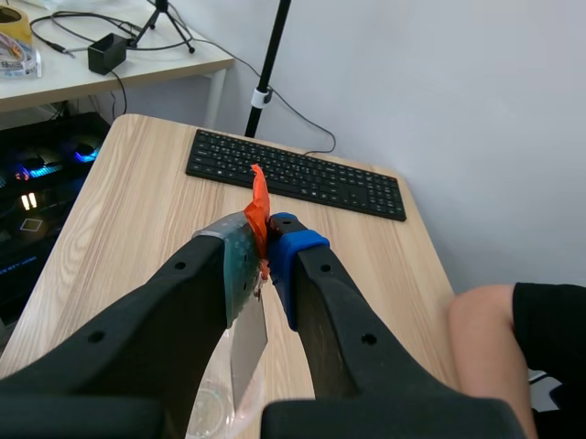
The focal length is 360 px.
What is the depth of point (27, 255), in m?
0.959
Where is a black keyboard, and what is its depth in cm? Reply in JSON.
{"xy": [221, 157], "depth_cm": 62.4}
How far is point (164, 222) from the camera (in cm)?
51.0
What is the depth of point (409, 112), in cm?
73.3
